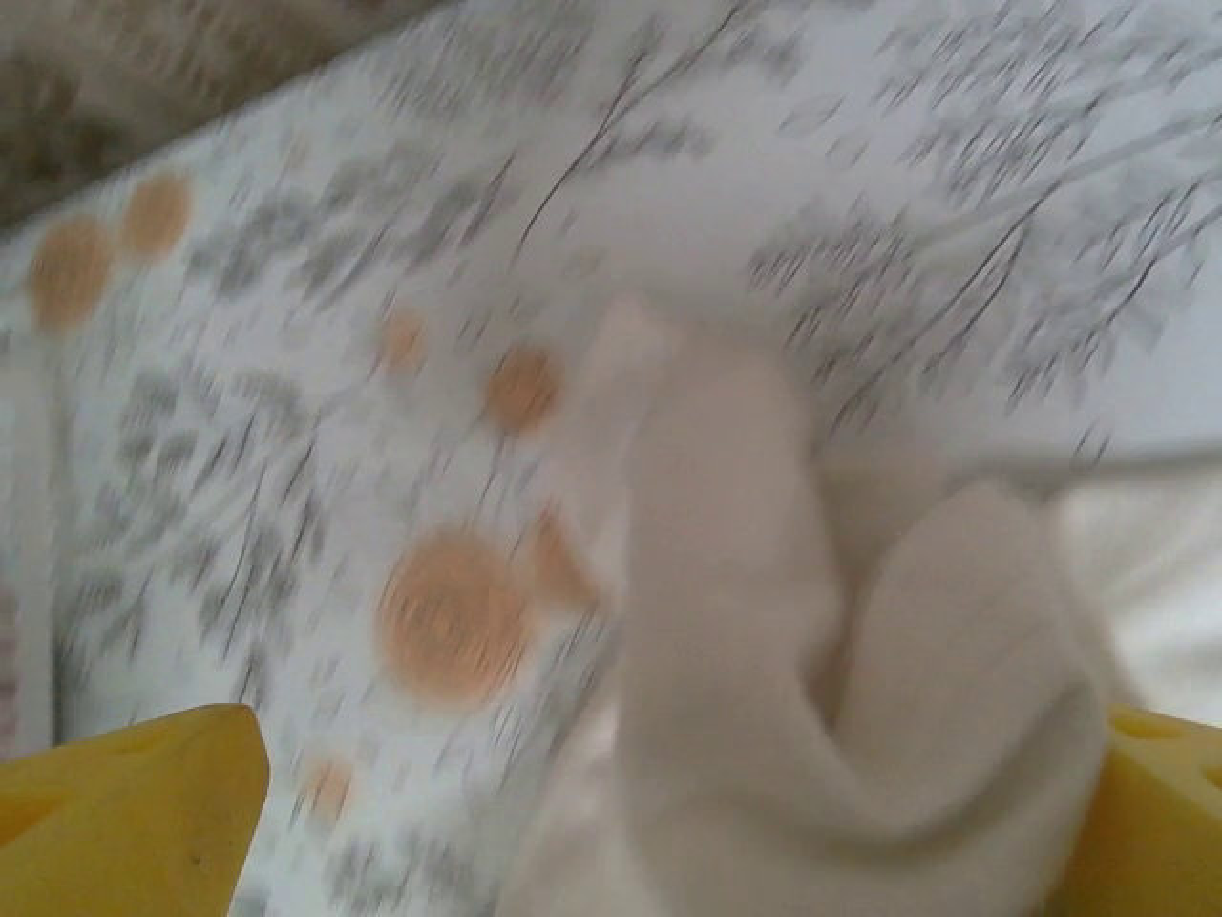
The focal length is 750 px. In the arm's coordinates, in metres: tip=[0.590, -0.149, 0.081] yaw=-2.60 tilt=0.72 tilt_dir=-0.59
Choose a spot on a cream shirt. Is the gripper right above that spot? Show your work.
Cream shirt: at (764, 631)
Where the gripper would land: (701, 699)
Offset right in the picture ~ 0.010 m
Offset up in the picture ~ 0.011 m
Picture right, in the arm's axes = (cos(yaw), sin(yaw)) = (cos(-2.60), sin(-2.60)) = (-0.857, -0.516)
Picture up, in the arm's axes = (-sin(yaw), cos(yaw)) = (0.516, -0.857)
Move = offset right * picture right + offset up * picture up = 0.010 * (-0.857, -0.516) + 0.011 * (0.516, -0.857) = (-0.003, -0.015) m
Goal = tip + move = (0.590, -0.149) + (-0.003, -0.015) = (0.587, -0.164) m
Distance to move = sqrt((-0.003)**2 + (-0.015)**2) = 0.015 m
Lined up (within 0.02 m)? 0.015 < 0.02, so yes
